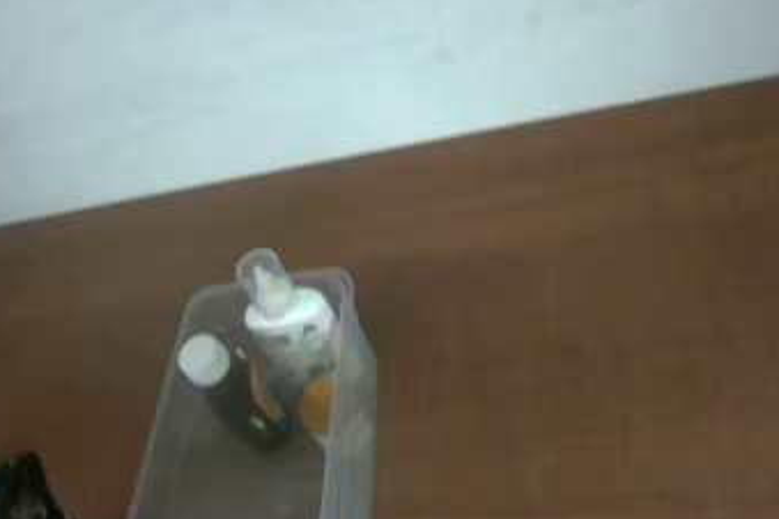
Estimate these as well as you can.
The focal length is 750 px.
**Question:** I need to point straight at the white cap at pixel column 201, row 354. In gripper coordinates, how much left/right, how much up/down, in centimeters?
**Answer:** The in-plane displacement from the gripper axis to the white cap at pixel column 201, row 354 amounts to 14.2 cm to the left and 22.3 cm down.

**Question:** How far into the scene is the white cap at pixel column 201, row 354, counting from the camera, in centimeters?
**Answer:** Maybe 50.5 cm.

